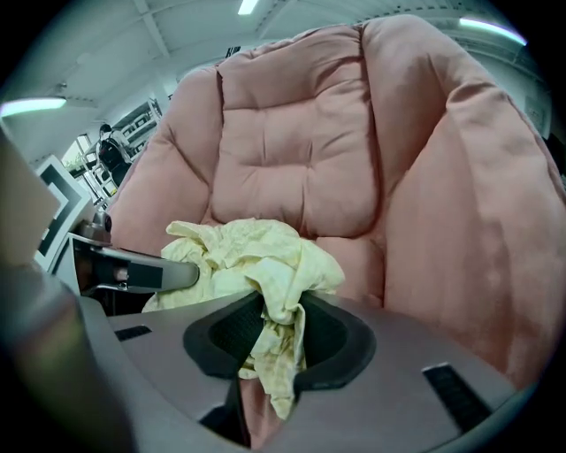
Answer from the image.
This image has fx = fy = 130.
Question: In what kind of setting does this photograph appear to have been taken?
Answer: It appears to have been taken in an indoor workspace with bright ceiling lights.

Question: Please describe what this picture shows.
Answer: A robotic gripper holds a crumpled pale yellow cloth in front of a padded pink chair, while a person stands in the background of a brightly lit room.

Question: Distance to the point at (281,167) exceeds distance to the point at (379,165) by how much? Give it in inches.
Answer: ~3.7 in.

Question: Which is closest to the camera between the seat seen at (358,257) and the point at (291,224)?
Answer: The seat seen at (358,257).

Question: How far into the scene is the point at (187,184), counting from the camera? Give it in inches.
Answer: ~10.1 in.

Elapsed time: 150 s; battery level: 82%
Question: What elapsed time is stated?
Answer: The stated elapsed time is 150 s.

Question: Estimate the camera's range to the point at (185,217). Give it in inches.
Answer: ~9.7 in.

